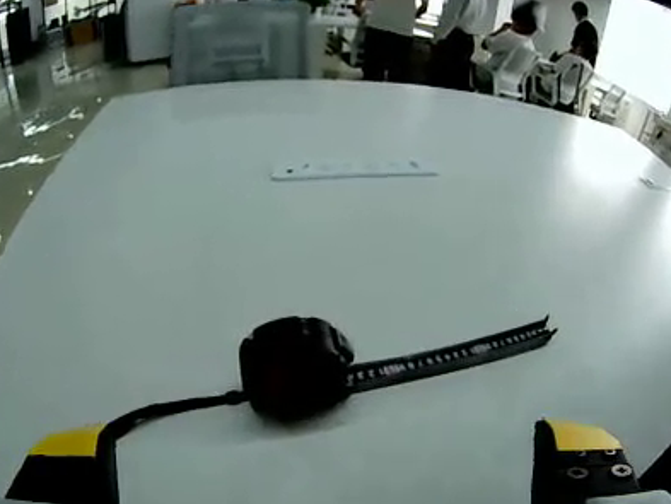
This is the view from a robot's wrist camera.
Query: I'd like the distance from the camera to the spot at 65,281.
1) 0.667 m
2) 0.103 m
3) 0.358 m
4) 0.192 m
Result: 3
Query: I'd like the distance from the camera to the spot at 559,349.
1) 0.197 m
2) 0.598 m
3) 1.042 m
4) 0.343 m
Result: 4
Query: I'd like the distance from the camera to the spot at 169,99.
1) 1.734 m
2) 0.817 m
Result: 2
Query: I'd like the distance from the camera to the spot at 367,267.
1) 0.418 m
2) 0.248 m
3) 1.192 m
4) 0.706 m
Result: 1
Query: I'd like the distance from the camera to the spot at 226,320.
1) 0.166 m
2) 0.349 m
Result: 2
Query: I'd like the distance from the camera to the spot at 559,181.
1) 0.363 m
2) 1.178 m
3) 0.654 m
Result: 3
